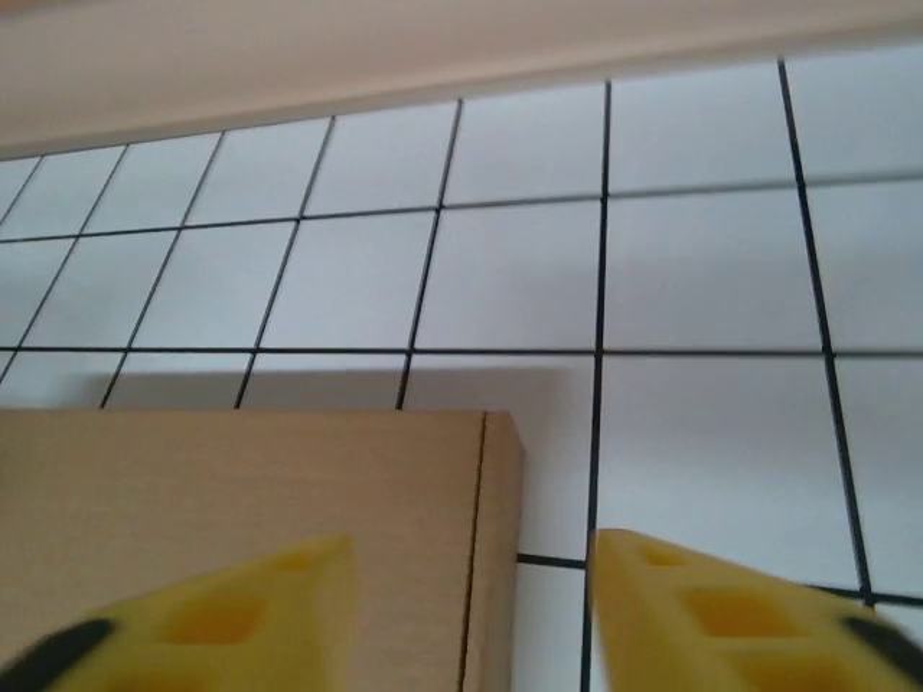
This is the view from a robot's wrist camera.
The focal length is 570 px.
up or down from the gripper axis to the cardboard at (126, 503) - down
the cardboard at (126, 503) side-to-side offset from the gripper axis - left by 0.15 m
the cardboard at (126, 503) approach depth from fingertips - 0.13 m
